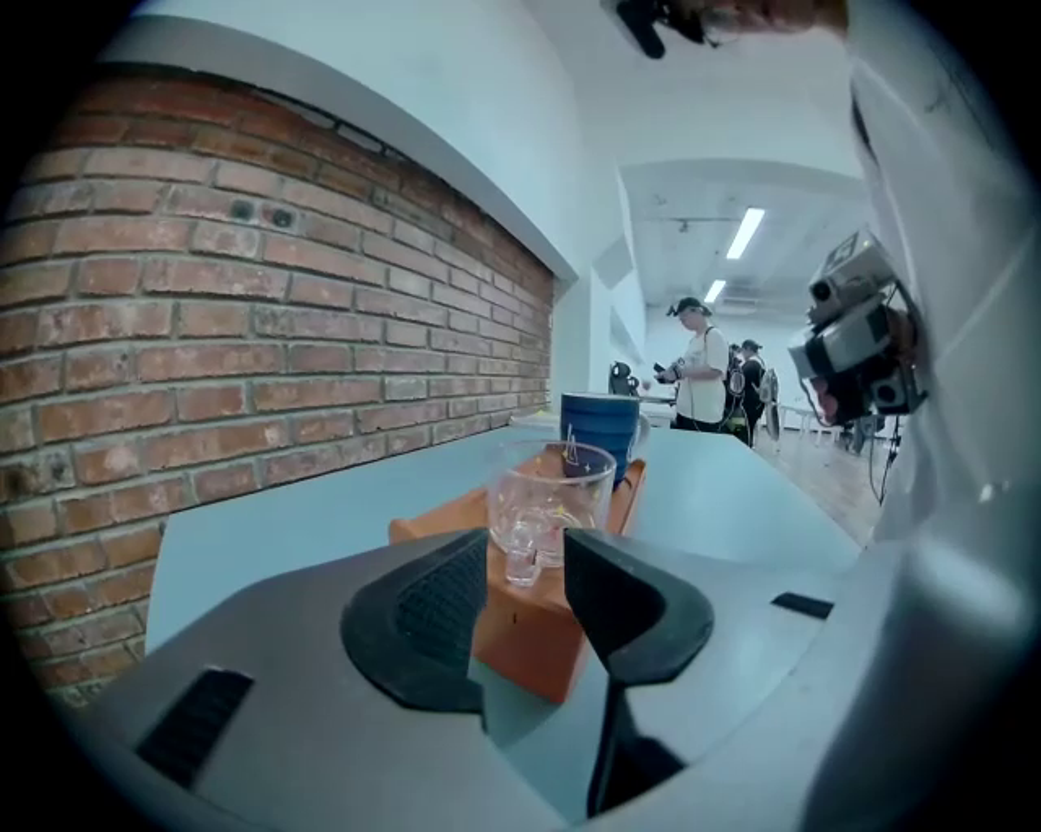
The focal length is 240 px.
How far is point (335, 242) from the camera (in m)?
0.318
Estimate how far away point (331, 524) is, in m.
0.237
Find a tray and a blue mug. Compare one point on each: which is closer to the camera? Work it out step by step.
Tray: pixel (529, 637), depth ≈ 9.3 cm
Blue mug: pixel (609, 423), depth ≈ 19.9 cm
Comparison: 9.3 < 19.9
Answer: tray
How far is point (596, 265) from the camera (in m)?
1.041
